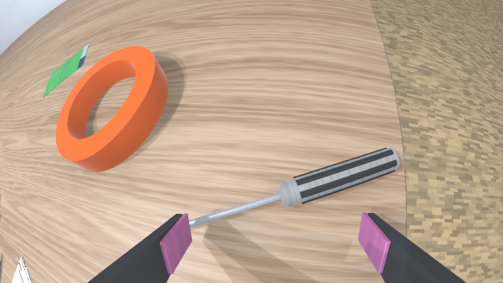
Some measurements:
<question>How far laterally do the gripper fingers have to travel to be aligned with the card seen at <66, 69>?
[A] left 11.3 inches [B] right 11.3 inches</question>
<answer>A</answer>
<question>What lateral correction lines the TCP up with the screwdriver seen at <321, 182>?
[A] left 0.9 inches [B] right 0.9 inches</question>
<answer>B</answer>
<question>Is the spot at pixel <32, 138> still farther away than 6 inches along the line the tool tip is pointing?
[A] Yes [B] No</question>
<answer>B</answer>
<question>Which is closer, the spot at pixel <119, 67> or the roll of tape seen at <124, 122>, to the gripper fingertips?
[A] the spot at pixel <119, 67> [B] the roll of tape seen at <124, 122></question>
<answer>B</answer>
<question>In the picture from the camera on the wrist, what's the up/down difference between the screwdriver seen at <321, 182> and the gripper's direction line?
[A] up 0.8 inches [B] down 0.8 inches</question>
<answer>A</answer>
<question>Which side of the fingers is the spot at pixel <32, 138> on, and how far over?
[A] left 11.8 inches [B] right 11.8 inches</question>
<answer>A</answer>
